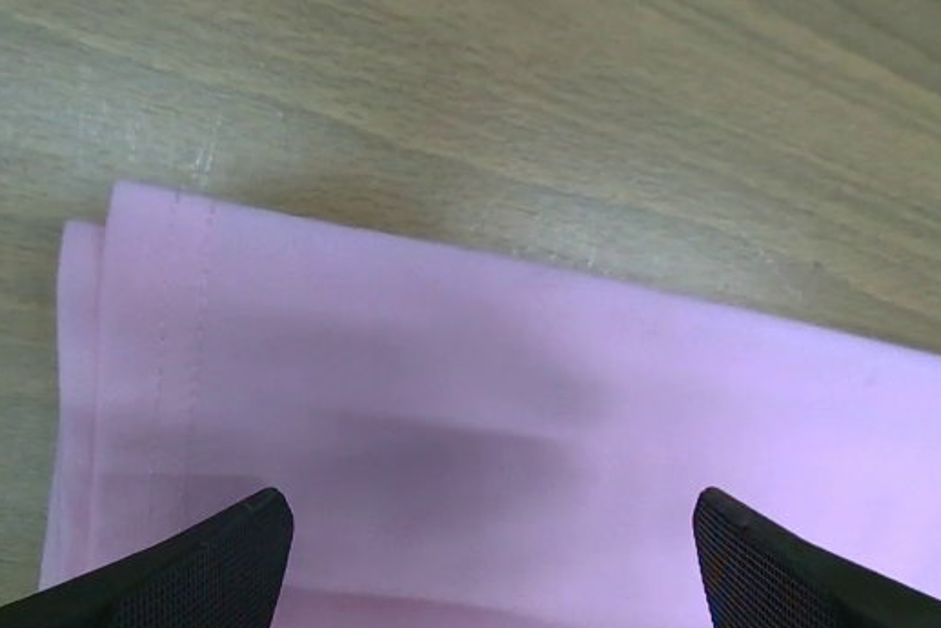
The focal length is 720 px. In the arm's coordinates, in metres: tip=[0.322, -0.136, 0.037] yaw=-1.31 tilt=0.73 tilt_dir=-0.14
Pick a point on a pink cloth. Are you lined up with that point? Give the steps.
Pink cloth: at (490, 435)
Spot straight below the gripper: (459, 475)
Offset right in the picture ≈ 0.009 m
Offset up in the picture ≈ 0.009 m
Picture right, in the arm's axes = (cos(yaw), sin(yaw)) = (cos(-1.31), sin(-1.31)) = (0.258, -0.966)
Picture up, in the arm's axes = (-sin(yaw), cos(yaw)) = (0.966, 0.258)
Move = offset right × picture right + offset up × picture up = 0.009 × (0.258, -0.966) + 0.009 × (0.966, 0.258) = (0.011, -0.006) m
Target = tip + move = (0.322, -0.136) + (0.011, -0.006) = (0.333, -0.142) m
Distance to move = √(0.011² + (-0.006)²) = 0.013 m
Lined up (within 0.02 m)? 0.013 < 0.02, so yes
